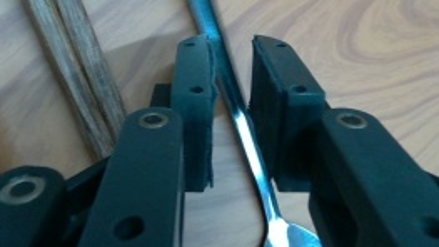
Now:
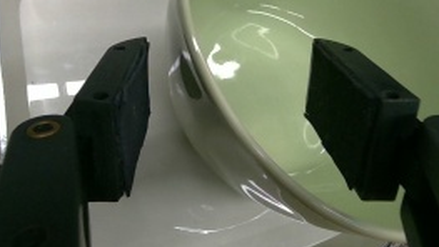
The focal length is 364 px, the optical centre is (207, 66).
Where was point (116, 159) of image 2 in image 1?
on the gripper
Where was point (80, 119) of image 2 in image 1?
on the gripper
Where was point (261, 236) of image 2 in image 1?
out of view
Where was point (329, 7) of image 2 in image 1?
out of view
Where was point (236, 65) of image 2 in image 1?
out of view
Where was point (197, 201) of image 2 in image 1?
out of view
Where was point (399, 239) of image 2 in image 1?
on the gripper
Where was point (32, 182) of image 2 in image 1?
on the gripper
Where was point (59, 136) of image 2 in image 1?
on the gripper
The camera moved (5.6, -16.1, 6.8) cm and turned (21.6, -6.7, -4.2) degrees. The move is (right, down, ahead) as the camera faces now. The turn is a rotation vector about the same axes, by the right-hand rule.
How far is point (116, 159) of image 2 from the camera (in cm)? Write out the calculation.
In image 1: it moves with the camera, so can't triangulate
Estimated depth: about 7.5 cm
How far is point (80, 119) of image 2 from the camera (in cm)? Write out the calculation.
In image 1: it moves with the camera, so can't triangulate
Estimated depth: about 7.4 cm
